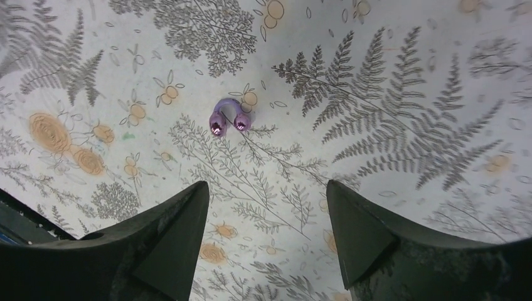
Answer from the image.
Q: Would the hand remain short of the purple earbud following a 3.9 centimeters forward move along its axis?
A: yes
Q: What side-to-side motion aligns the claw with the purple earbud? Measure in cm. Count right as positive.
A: -3.7
